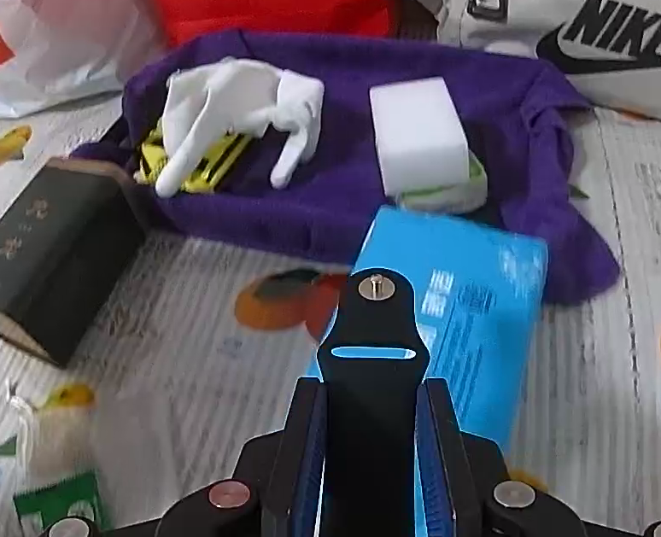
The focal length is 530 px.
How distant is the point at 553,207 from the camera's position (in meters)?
0.275

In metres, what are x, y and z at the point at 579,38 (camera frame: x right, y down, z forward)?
(0.187, -0.176, 0.341)

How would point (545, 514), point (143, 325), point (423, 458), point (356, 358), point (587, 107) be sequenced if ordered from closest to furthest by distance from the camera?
point (545, 514)
point (423, 458)
point (356, 358)
point (143, 325)
point (587, 107)

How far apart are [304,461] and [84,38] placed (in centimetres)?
48.7

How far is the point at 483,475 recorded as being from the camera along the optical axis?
0.270ft

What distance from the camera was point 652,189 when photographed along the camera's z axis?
32.3cm

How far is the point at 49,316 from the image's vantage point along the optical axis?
0.907ft

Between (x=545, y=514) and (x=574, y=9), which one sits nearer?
(x=545, y=514)

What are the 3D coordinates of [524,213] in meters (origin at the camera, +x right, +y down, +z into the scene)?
(0.116, -0.033, 0.299)

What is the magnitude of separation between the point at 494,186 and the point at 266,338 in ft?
0.588

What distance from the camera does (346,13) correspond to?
17.00 inches

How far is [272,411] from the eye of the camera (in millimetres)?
267

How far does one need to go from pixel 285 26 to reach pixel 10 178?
0.300 m

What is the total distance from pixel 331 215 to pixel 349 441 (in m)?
0.193

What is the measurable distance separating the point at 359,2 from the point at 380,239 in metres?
0.277

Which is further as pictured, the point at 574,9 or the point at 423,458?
the point at 574,9

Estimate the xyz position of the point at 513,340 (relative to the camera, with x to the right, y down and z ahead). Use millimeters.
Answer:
(75, 30, 207)

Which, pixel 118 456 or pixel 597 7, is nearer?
pixel 118 456

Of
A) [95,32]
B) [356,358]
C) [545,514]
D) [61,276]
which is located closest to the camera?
[545,514]

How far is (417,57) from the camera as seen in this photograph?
41.0 cm

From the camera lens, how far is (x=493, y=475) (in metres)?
0.082

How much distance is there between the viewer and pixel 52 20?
397 millimetres

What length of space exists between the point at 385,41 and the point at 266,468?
0.401 metres
